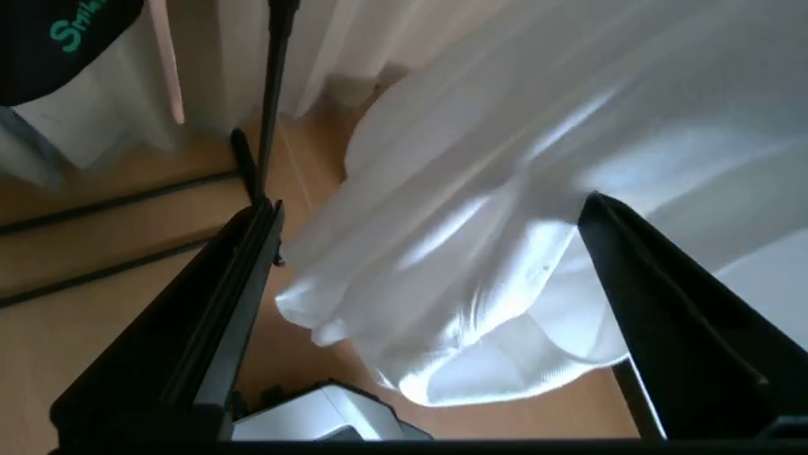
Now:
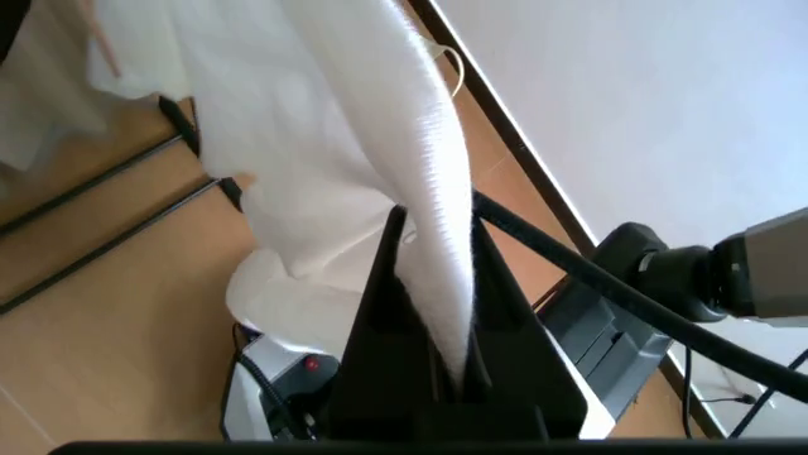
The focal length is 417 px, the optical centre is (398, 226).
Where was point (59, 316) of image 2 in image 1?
[58, 324]
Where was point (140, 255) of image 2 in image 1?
[162, 281]
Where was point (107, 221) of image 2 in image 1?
[143, 238]
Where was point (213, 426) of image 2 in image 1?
out of view
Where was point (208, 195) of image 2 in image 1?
hidden
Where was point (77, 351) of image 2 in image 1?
[60, 368]
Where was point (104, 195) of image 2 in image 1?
[149, 210]
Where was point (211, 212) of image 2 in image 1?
hidden
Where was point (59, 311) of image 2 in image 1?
[60, 319]
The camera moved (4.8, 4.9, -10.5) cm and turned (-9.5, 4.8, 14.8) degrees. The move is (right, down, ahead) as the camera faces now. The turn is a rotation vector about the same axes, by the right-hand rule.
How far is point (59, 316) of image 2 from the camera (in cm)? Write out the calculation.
Same point in image 1: (58, 324)
Lens distortion: small
Corrected for the turn = (58, 324) rotated by (9.5, -4.8, -14.8) degrees = (42, 348)
Parallax in y = 348 - 316 = 32 px
Pixels from centre = 348 - 226 = 122 px
Depth = (focal length * move down - pixels from centre * move ahead) / parallax = (417 * 4.9 - 122 * (-10.5)) / 32 = (2043.3 - (-1281)) / 32 = 3324.3 / 32 = 103.9 cm
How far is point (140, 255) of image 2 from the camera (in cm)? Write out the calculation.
Same point in image 1: (162, 281)
Lens distortion: small
Corrected for the turn = (162, 281) rotated by (9.5, -4.8, -14.8) degrees = (133, 278)
Parallax in y = 278 - 255 = 23 px
Pixels from centre = 278 - 226 = 52 px
Depth = (focal length * move down - pixels from centre * move ahead) / parallax = (417 * 4.9 - 52 * (-10.5)) / 23 = (2043.3 - (-546)) / 23 = 2589.3 / 23 = 112.6 cm
